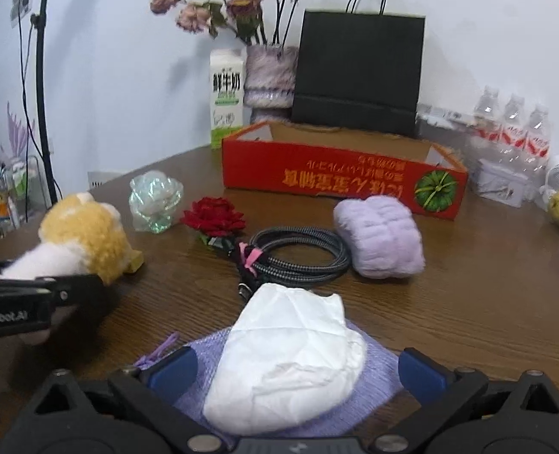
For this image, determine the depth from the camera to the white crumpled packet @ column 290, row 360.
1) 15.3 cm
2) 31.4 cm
1
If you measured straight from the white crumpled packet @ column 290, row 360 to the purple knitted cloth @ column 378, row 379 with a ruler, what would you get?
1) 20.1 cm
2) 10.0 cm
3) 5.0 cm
3
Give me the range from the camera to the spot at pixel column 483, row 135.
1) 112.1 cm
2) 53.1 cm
2
